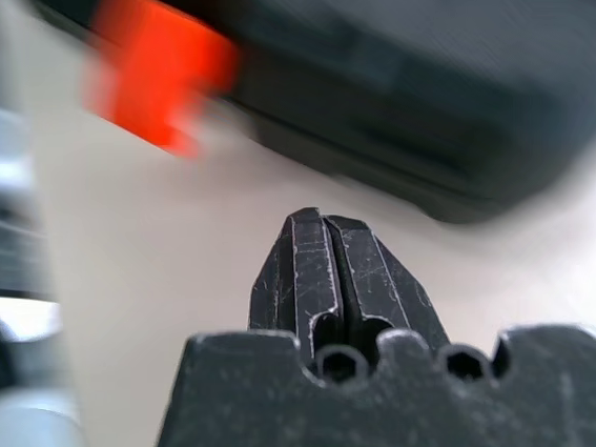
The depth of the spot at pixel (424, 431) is 4.3 centimetres.
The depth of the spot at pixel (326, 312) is 6.2 centimetres.
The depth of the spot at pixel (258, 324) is 6.4 centimetres.
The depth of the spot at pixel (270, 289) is 6.9 centimetres.
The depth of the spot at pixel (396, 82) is 10.3 centimetres.
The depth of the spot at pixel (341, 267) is 7.2 centimetres.
